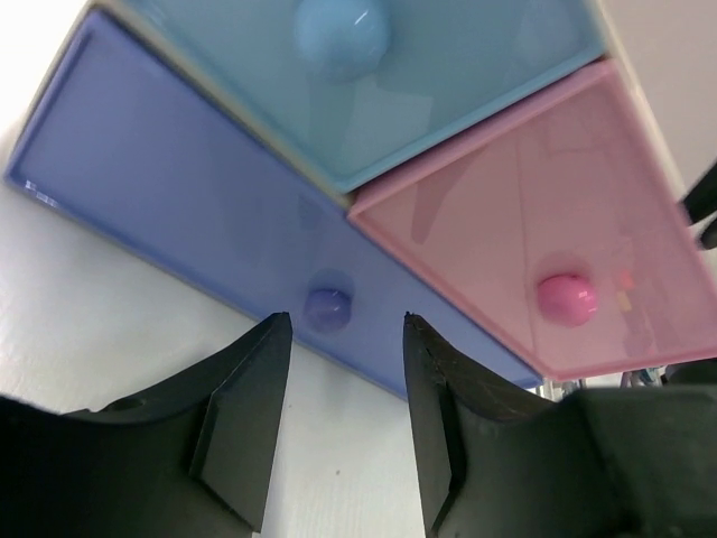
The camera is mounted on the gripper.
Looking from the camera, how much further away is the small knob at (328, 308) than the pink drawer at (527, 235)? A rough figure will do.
Roughly 41 mm.
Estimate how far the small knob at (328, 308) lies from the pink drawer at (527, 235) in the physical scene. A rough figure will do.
Roughly 79 mm.
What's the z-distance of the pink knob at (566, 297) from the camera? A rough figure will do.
Roughly 144 mm.
